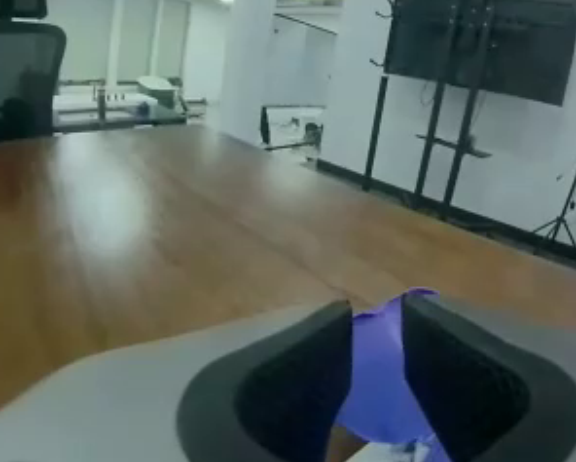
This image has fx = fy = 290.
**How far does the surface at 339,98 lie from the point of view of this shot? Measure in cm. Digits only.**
235.6

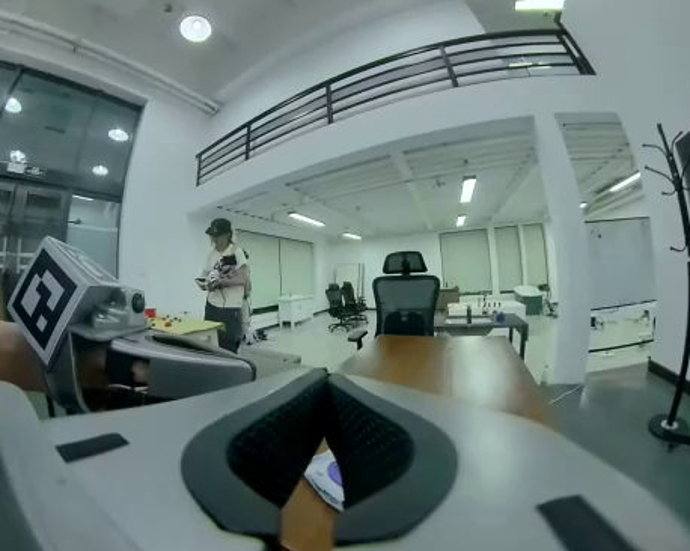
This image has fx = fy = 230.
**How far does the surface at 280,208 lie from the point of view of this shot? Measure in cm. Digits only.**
460.3

